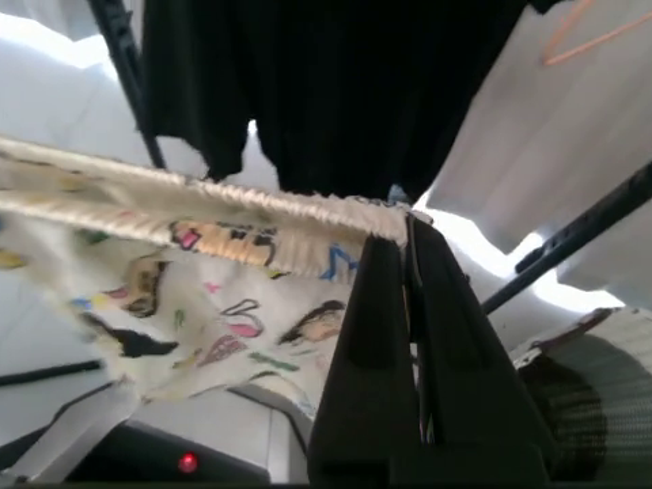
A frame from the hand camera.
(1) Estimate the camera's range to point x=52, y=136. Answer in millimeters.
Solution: About 1191 millimeters.
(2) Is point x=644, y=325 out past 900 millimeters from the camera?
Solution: No
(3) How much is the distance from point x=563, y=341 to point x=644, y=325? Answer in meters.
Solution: It's about 0.214 meters.
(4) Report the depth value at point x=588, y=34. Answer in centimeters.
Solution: The depth is 65.5 centimeters.
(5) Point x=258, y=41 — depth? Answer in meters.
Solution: 0.403 meters or so.
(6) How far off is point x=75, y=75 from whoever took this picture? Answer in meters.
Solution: 1.262 meters or so.
